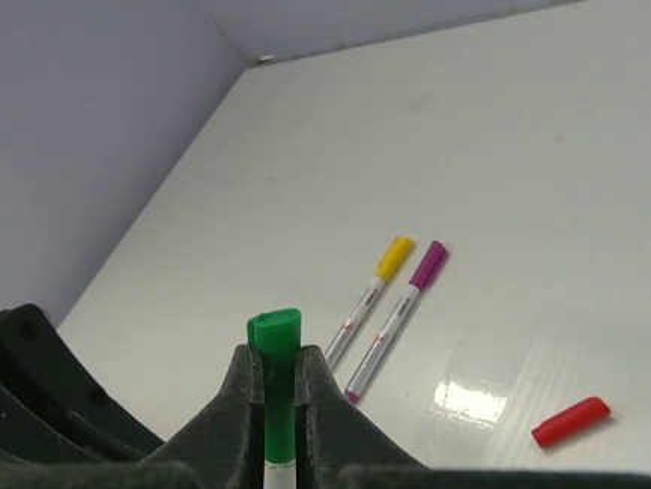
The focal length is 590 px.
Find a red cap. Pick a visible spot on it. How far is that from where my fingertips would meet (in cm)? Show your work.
Where the fingertips would meet: pixel (282, 359), depth ≈ 15.0 cm
Red cap: pixel (593, 410), depth ≈ 31.5 cm
Forward = object depth - fingertip depth = 31.5 - 15.0 = 16.5 cm
Right of the fingertips ≈ 16.6 cm
Down from the fingertips ≈ 4.5 cm
Total distance = √(forward² + right² + down²) = √(16.5² + 16.6² + 4.5²) = 23.8 cm
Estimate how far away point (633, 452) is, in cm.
30.1
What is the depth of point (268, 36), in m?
0.847
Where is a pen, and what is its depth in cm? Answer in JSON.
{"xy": [424, 274], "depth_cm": 44.0}
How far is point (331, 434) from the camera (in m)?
0.089
